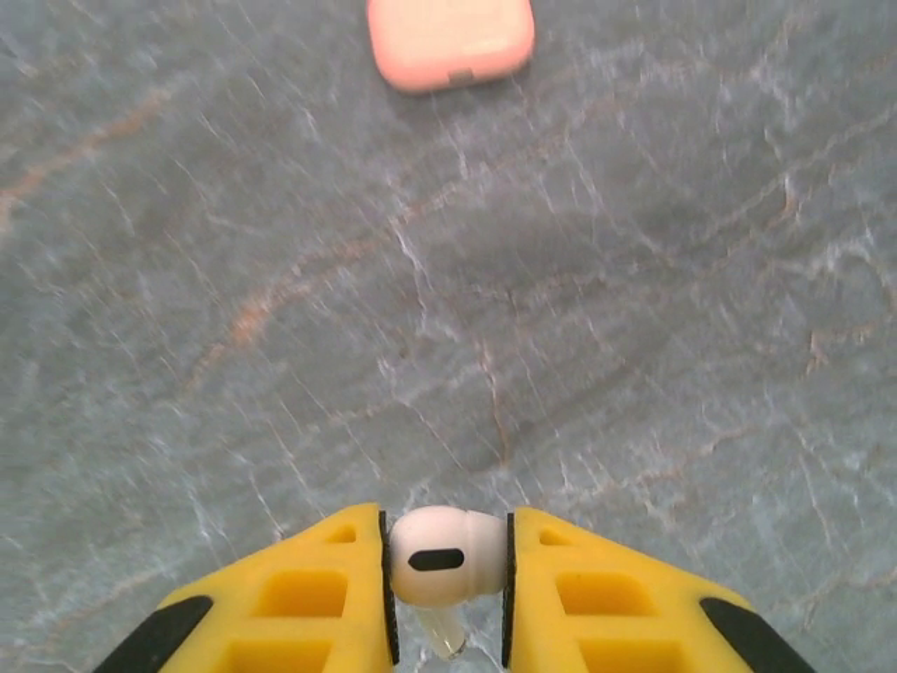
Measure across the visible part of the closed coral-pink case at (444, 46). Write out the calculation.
True span ≈ 5.9 cm
Endpoints: (372, 46), (533, 46)
Span in pixels = 533 − 372 = 161 px
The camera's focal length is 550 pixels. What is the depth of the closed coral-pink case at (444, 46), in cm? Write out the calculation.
Depth = focal length × true span / span in pixels = 550 × 5.9 / 161 = 20.2 cm
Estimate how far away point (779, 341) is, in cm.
18.1
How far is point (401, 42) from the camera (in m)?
0.19
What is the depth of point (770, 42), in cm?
20.5
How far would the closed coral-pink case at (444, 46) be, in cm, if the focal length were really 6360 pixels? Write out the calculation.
Depth = focal length × true span / span in pixels = 6360 × 5.9 / 161 = 233.1 cm
